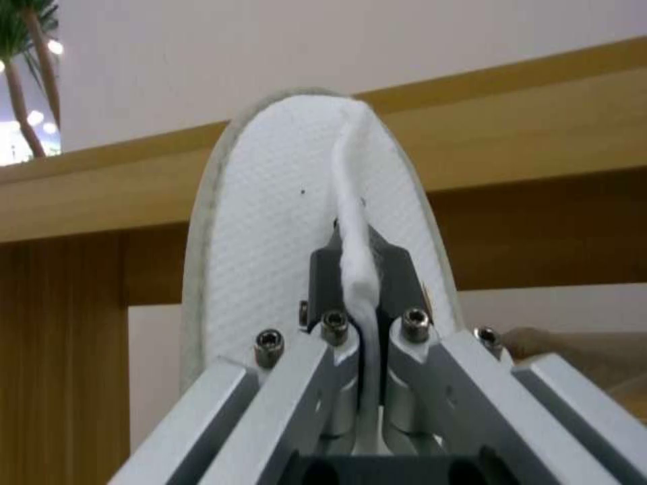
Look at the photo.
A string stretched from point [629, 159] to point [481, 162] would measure 13.9cm.
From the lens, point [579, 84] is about 33.9cm away.
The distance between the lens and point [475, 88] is 36.2cm.
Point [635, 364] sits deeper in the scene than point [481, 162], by 11.1cm.
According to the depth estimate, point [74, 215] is 49.6cm from the camera.
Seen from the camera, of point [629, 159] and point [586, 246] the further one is point [586, 246].
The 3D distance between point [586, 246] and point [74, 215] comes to 88.2cm.
